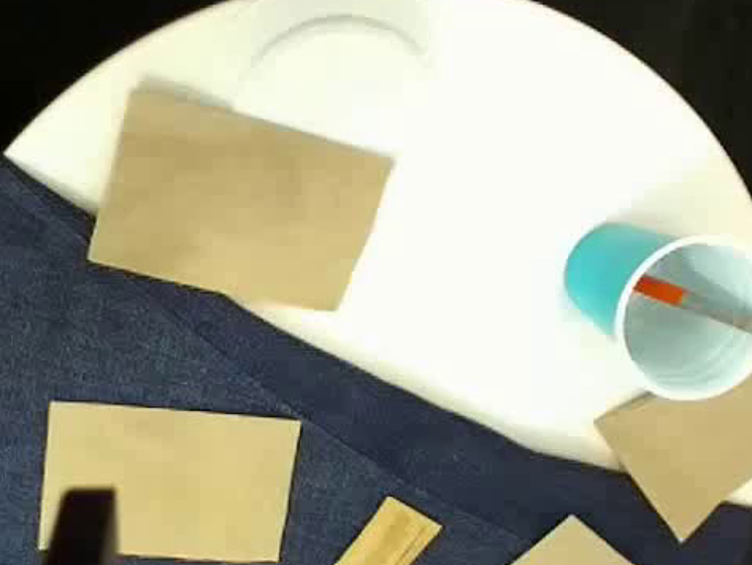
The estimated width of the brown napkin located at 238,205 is 106 millimetres.
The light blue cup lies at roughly 684 millimetres from the camera.
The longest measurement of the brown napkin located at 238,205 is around 163 millimetres.
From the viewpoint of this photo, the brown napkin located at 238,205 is 709 millimetres away.
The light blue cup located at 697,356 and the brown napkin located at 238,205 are 285 millimetres apart.
